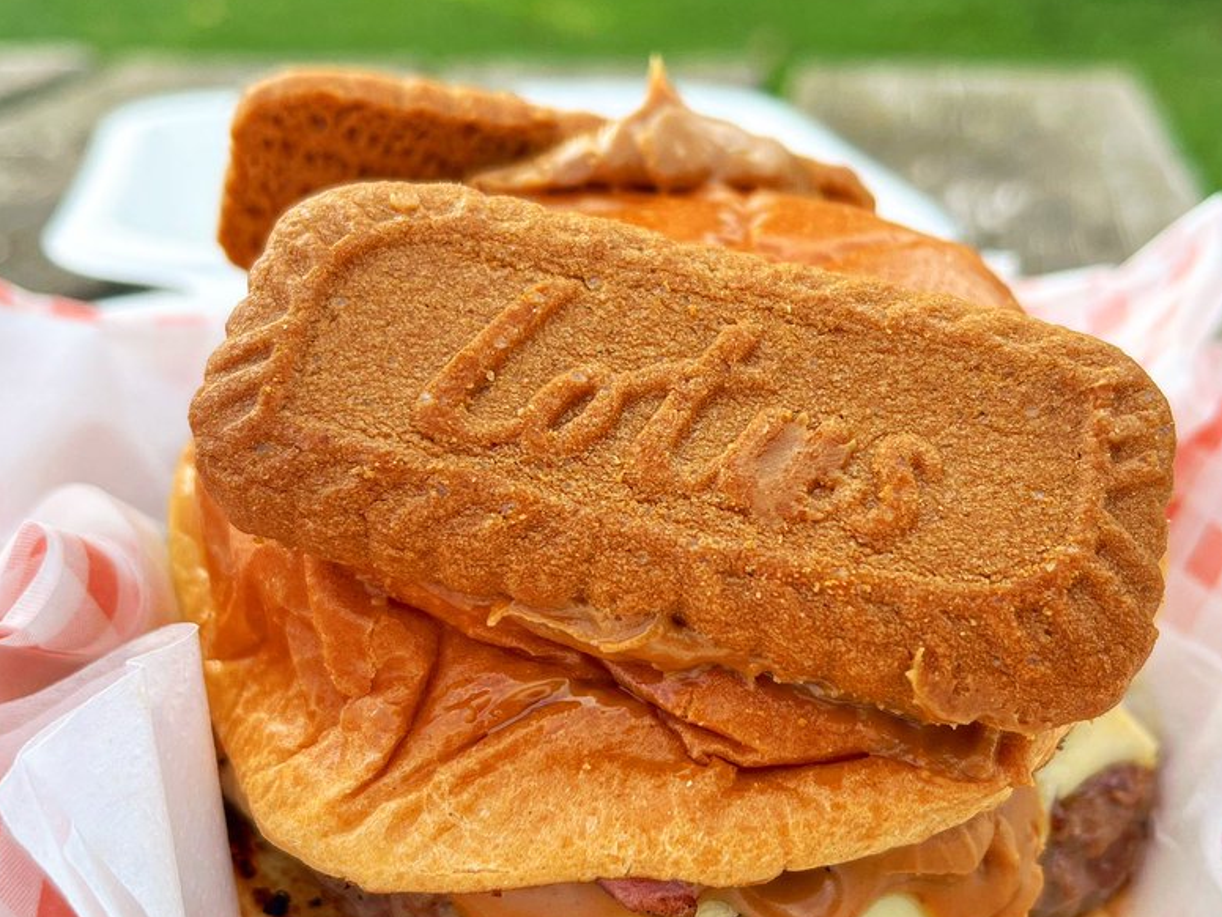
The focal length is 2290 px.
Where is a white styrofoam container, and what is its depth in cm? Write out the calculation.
Pixel: (186, 167)
Opposite edges: (49, 219), (934, 205)
Size in pixels = sqrt((934 - 49)^2 + (219 - 205)^2) = 885 px
Actual size ≈ 12.9 cm
Depth = focal length * actual size / size in pixels = 2290 * 12.9 / 885 = 33.4 cm
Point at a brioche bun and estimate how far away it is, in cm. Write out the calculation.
Pixel: (531, 782)
Opposite edges: (214, 720), (992, 804)
Size in pixels = sqrt((992 - 214)^2 + (804 - 720)^2) = 783 px
Actual size ≈ 6.1 cm
Depth = focal length * actual size / size in pixels = 2290 * 6.1 / 783 = 17.8 cm
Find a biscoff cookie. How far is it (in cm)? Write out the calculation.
Pixel: (698, 448)
Opposite edges: (229, 342), (1159, 561)
Size in pixels = sqrt((1159 - 229)^2 + (561 - 342)^2) = 955 px
Actual size ≈ 7.3 cm
Depth = focal length * actual size / size in pixels = 2290 * 7.3 / 955 = 17.5 cm
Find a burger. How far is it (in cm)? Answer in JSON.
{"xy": [648, 602], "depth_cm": 17.2}
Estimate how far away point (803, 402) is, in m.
0.176
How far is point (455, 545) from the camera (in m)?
0.175
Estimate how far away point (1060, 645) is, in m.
0.169
